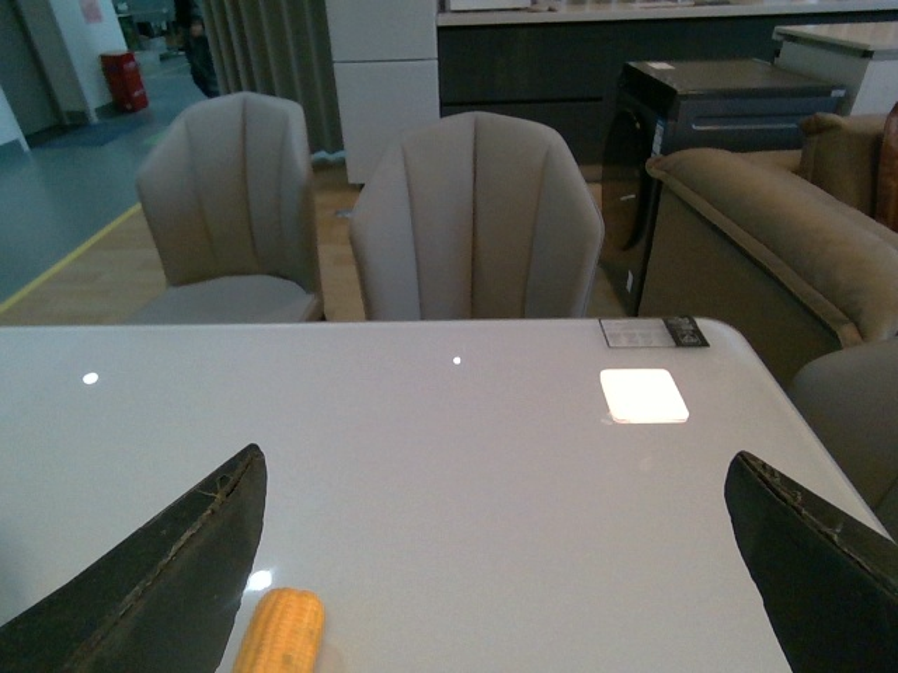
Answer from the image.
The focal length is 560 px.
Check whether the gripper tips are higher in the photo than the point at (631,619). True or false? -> True.
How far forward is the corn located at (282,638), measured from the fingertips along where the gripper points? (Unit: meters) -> 0.15 m.
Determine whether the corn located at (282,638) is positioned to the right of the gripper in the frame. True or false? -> False.
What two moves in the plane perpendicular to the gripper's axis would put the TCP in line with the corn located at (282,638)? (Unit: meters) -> Left 0.12 m and down 0.29 m.
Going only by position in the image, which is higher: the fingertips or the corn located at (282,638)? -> The fingertips.
